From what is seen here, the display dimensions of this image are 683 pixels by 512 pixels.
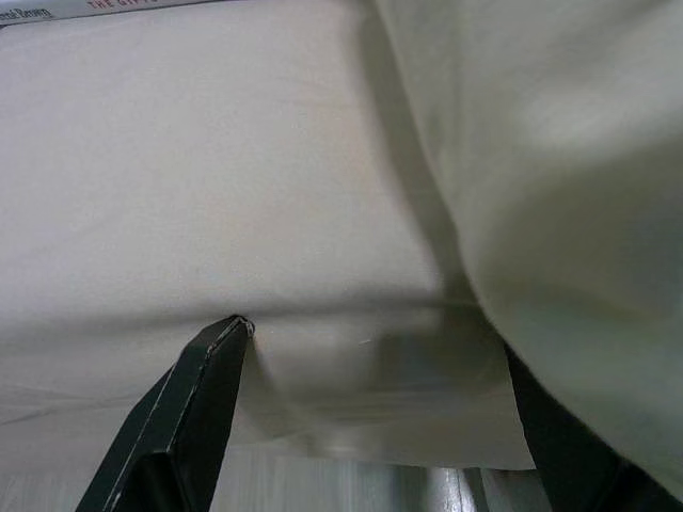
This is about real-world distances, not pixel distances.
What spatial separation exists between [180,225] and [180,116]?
0.136ft

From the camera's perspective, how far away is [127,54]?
6.20 inches

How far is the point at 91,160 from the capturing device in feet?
0.446

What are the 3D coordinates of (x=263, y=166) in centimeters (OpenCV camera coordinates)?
(-2.3, -2.5, 12.0)

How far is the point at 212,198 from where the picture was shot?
0.389 ft

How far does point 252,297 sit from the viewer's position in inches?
4.15

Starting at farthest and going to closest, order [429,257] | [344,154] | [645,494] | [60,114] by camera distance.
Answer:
[60,114] → [344,154] → [429,257] → [645,494]

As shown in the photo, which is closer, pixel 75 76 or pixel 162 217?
pixel 162 217

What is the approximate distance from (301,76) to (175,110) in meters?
0.042

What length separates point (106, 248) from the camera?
11.7 cm

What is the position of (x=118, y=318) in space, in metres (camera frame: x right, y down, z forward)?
(-0.058, 0.016, 0.111)

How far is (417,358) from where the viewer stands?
0.329 ft

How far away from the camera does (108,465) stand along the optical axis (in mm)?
66

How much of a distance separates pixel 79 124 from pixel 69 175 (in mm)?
23

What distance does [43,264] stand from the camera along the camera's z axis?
0.118m

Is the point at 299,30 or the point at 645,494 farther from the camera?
the point at 299,30

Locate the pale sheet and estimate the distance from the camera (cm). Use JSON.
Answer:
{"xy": [212, 180], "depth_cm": 12.1}

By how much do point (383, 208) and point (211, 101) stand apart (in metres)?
0.070
